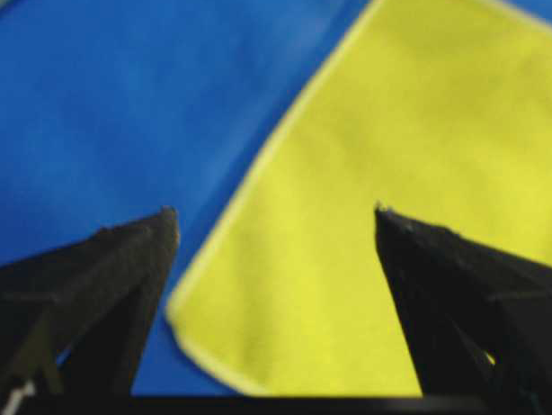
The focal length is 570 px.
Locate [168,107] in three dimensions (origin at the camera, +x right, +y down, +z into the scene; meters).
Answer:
(-0.059, -0.054, 0.310)

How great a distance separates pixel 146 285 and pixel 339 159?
0.194m

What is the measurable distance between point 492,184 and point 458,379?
22.2 cm

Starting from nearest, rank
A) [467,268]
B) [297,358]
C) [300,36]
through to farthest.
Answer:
[467,268]
[297,358]
[300,36]

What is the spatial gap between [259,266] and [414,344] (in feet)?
0.494

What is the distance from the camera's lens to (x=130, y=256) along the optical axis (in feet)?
0.367

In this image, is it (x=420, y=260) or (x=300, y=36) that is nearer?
(x=420, y=260)

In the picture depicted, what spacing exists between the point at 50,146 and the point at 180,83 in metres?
0.078

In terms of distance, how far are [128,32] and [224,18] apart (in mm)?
59

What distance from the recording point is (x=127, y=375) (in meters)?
0.121

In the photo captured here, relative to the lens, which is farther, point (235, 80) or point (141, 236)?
point (235, 80)

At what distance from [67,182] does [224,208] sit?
7.9 centimetres

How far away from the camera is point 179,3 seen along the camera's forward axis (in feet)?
1.156

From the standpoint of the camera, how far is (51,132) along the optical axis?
294mm

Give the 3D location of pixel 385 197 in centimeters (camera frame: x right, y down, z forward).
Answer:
(5.7, -0.5, 30.1)

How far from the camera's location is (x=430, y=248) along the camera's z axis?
112 mm

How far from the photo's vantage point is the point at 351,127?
12.55 inches

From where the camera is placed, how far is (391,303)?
0.275 metres

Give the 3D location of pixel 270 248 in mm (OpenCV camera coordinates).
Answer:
(-3, 20, 279)

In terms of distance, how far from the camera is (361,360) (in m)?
0.260

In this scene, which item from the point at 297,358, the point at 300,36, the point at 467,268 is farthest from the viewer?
the point at 300,36

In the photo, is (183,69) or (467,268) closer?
(467,268)

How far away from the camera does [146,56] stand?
32.4 centimetres
